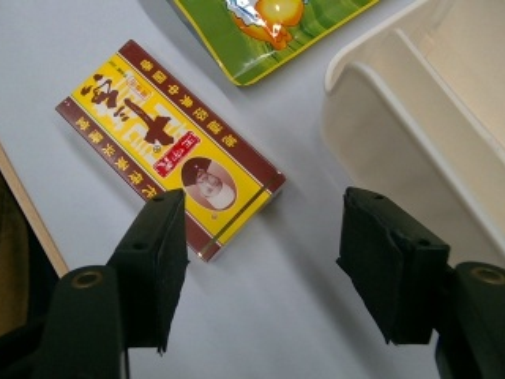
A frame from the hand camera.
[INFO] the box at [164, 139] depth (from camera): 18.2 cm
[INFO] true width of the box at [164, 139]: 5.8 cm
